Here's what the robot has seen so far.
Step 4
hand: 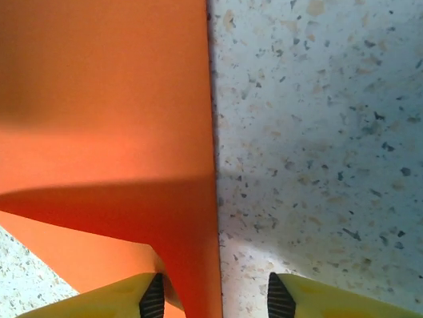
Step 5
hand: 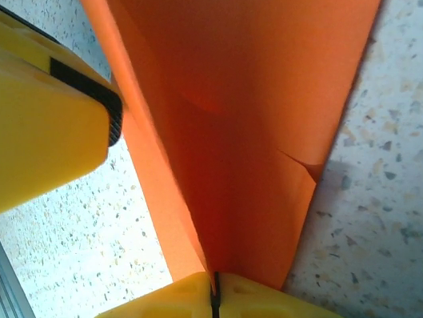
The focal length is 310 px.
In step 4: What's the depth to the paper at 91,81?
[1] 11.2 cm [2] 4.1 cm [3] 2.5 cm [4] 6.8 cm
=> [1] 11.2 cm
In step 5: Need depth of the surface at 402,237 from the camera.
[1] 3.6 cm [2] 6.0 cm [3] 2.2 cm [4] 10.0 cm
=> [2] 6.0 cm
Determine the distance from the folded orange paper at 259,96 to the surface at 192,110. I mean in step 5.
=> 2.3 cm
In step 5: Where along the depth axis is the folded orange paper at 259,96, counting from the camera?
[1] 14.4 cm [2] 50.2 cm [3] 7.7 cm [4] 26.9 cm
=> [3] 7.7 cm
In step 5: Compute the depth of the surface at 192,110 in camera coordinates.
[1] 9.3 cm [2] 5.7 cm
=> [1] 9.3 cm
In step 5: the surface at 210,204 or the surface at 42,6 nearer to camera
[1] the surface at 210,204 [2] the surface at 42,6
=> [1] the surface at 210,204
